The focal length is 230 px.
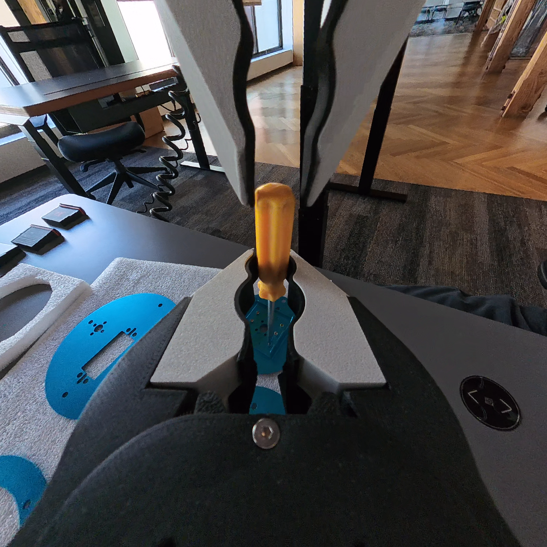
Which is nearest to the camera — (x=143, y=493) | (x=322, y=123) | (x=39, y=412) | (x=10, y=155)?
(x=143, y=493)

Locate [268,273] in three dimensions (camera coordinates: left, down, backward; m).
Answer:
(0.002, 0.000, -0.119)

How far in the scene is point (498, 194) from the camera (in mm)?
1500

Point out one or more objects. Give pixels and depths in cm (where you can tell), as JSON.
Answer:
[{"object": "holed blue bracket", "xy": [262, 324]}, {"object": "blue oval plate", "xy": [68, 381], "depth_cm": 19.7}, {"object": "foam sheet", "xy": [142, 278], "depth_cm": 27.5}, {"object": "yellow screwdriver", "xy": [273, 234], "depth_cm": 10.0}]

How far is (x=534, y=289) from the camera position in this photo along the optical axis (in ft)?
3.34

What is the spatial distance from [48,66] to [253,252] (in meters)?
2.38

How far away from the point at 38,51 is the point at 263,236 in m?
2.40

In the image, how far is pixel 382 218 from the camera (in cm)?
144.6

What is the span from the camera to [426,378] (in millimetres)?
65

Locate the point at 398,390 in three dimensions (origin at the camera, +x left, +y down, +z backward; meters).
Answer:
(-0.034, 0.032, -0.062)

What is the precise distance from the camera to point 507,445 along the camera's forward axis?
14.7 cm

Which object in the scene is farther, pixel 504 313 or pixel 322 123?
pixel 504 313

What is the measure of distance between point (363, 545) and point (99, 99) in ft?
5.08

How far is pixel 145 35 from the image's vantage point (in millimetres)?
3098

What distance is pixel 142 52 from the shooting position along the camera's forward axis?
3146mm

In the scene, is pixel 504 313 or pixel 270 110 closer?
pixel 504 313

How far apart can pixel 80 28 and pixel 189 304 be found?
2404 millimetres

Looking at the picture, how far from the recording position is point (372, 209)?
1.52 metres
